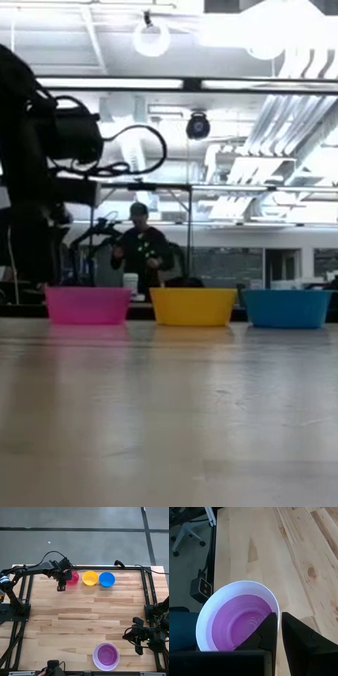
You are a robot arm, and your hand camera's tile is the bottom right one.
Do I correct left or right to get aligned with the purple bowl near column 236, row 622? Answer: Left, judging by the image.
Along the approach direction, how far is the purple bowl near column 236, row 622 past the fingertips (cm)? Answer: 19.3 cm in the pointing direction.
